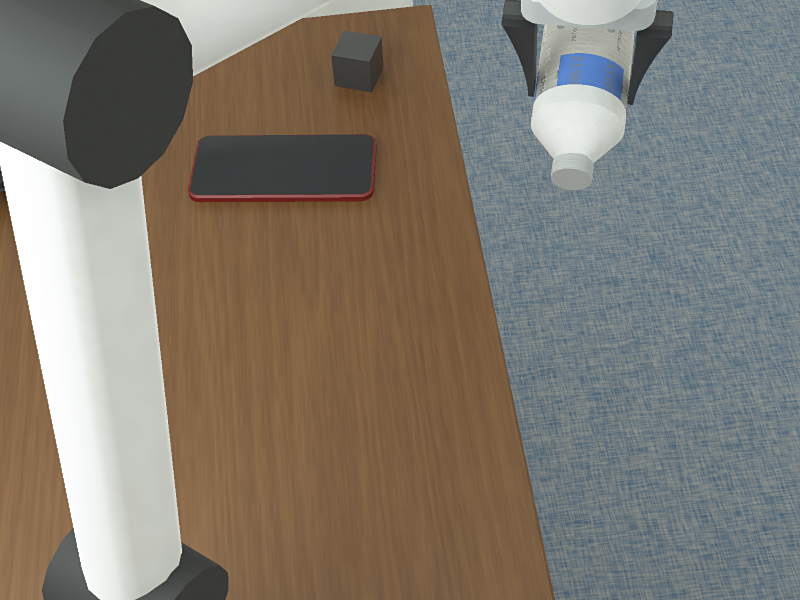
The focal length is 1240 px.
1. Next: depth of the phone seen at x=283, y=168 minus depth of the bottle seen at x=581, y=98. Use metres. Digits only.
0.140
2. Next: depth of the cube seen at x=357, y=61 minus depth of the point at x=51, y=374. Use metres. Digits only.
0.571
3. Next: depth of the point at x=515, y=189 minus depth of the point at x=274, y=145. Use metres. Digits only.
1.003
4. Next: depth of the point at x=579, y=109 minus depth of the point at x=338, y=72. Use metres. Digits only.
-0.200
